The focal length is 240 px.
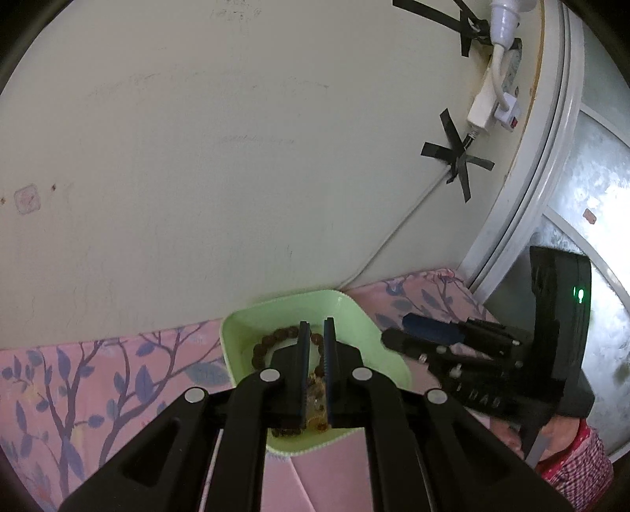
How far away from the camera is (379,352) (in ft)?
0.89

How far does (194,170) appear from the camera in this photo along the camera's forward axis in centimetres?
16.3

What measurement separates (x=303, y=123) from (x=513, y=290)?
594 millimetres

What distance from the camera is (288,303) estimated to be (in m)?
0.30

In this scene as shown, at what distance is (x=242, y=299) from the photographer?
0.29 metres

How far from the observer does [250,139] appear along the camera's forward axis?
167mm

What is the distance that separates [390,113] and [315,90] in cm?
8.7

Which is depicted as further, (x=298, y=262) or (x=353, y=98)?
(x=298, y=262)

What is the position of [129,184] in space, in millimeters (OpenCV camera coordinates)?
(-146, -66, 140)

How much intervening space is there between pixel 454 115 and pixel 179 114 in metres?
0.31

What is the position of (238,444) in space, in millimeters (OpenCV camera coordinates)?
(-19, 44, 47)

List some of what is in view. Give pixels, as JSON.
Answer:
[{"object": "frosted window", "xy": [599, 205]}, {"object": "brown bracelet", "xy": [276, 339]}]

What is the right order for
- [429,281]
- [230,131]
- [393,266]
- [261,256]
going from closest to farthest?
[230,131] → [261,256] → [393,266] → [429,281]

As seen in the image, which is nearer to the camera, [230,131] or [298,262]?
[230,131]

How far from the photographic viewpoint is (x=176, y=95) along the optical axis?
117 mm

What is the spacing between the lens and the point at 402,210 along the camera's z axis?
305mm

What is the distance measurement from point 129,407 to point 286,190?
293 mm

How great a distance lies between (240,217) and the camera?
0.695 feet
